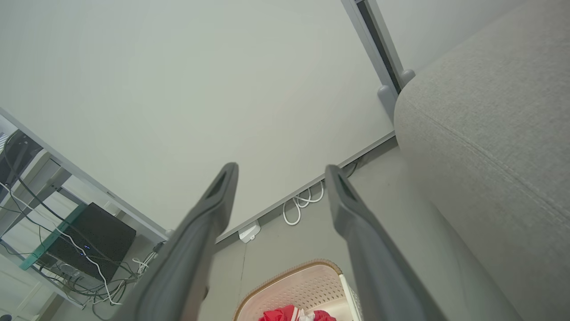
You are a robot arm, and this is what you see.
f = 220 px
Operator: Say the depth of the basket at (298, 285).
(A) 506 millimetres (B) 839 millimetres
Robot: (A)
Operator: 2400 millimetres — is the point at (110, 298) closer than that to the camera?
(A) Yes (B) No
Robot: (A)
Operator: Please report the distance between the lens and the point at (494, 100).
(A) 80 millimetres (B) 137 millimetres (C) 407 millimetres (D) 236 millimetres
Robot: (D)
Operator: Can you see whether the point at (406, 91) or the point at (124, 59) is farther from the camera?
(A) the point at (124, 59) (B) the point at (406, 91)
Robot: (A)
